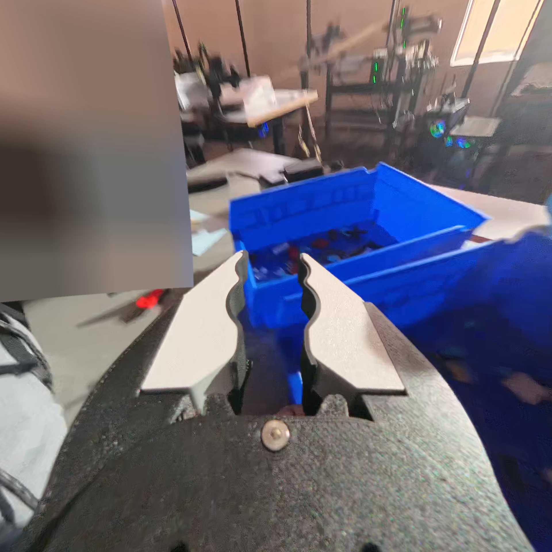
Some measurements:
**Question:** What's the distance from my viewpoint to the surface at (214, 50), in cm? Tell me briefly.
**Answer:** The camera is 412.1 centimeters from the surface at (214, 50).

**Question:** Distance of the surface at (508, 312) from the lens, in cm? Tell me briefly.
**Answer:** Roughly 28.1 centimeters.

**Question:** The surface at (315, 377): more than 10 centimeters from the lens or not?
**Answer:** no

**Question:** What distance separates the surface at (512, 453) from the camera, in cm? Tell me briefly.
**Answer:** Approximately 19.9 centimeters.

